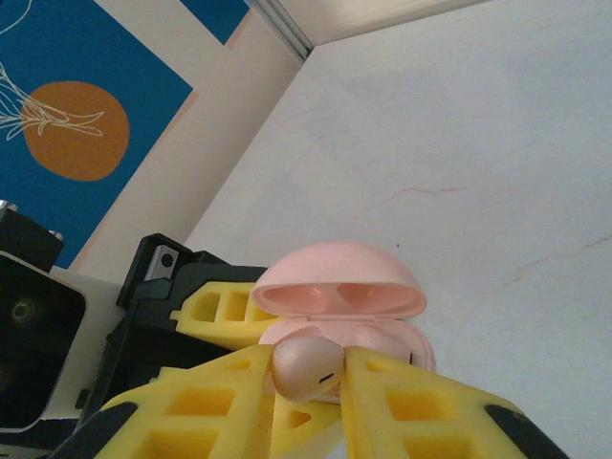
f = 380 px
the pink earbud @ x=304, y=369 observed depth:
8cm
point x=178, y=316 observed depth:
13cm
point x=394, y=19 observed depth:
63cm
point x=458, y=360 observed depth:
29cm
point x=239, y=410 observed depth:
6cm
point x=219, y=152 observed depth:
78cm
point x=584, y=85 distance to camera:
34cm
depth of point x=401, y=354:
9cm
